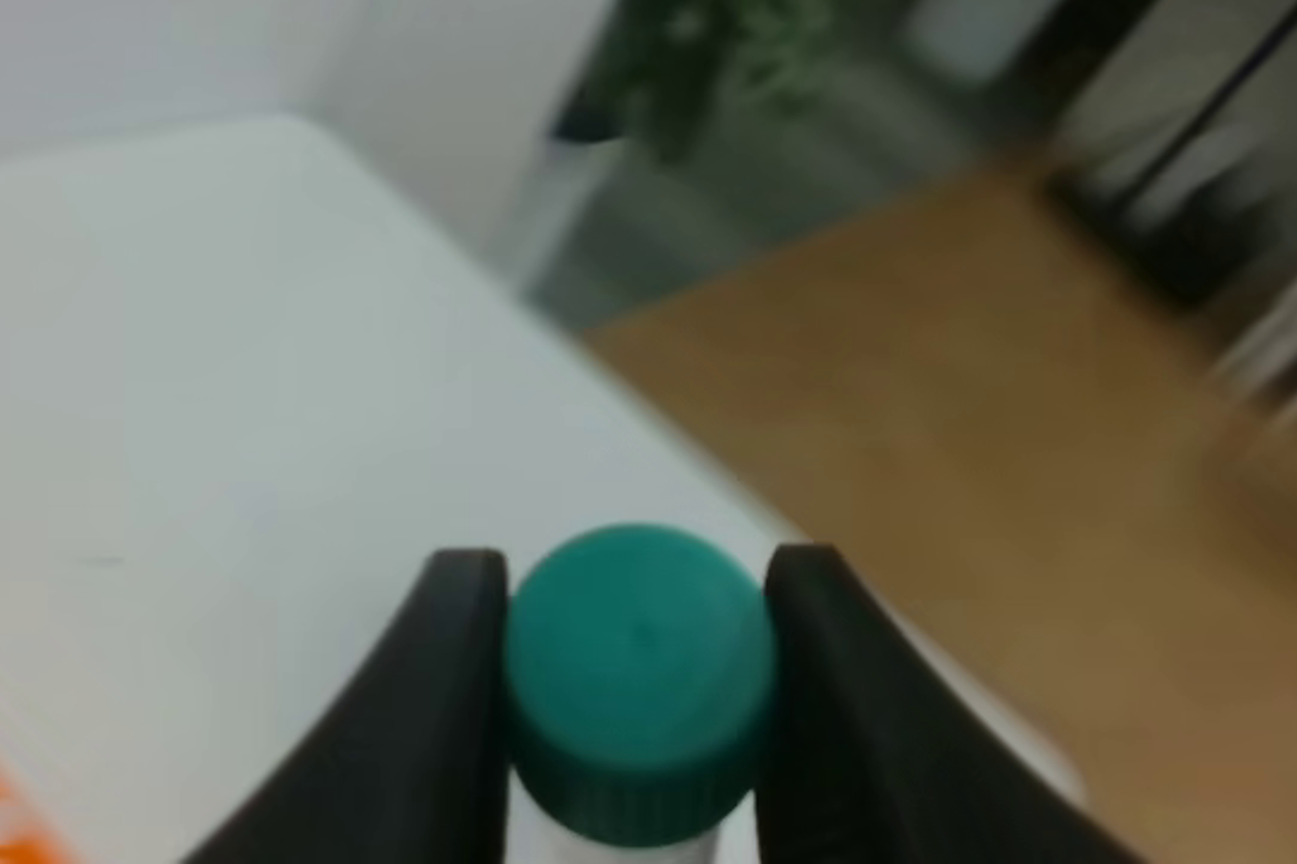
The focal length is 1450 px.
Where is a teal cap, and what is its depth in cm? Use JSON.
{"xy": [640, 637], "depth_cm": 10.2}
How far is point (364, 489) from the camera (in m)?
0.657
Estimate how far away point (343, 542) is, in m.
0.627
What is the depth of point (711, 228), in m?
2.577
